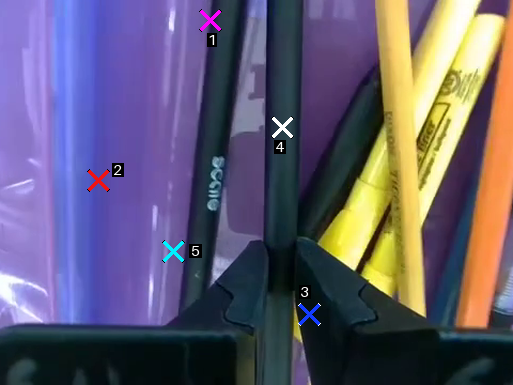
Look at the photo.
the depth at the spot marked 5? The camera depth at the spot marked 5 is 5.1 inches.
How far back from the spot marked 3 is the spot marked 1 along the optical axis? With the spot marked 3 set to zero depth, the spot marked 1 sits at 0.9 inches.
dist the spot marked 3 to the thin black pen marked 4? Between the spot marked 3 and the thin black pen marked 4, the distance is 1.9 inches.
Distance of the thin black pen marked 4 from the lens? The range from the camera to the thin black pen marked 4 is 3.8 inches.
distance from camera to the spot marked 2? In camera coordinates, the spot marked 2 has a depth of 4.9 inches.
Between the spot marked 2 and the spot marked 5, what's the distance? The spot marked 2 and the spot marked 5 sit about 1.5 inches from each other.
